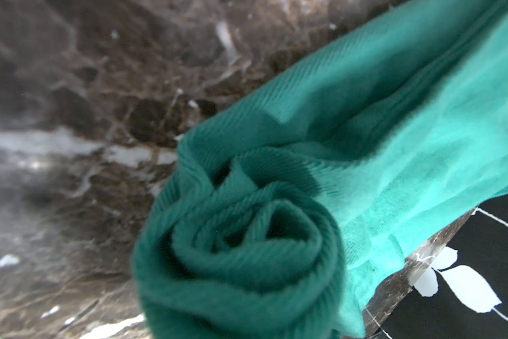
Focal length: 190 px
<question>the move, not forward, that aims the claw at the teal cloth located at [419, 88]?</question>
<answer>Approximately 6.6 cm right and 7.8 cm up.</answer>
<question>The teal cloth — how far ahead of the fingertips along the approach axis?</question>
<answer>1.7 cm.</answer>
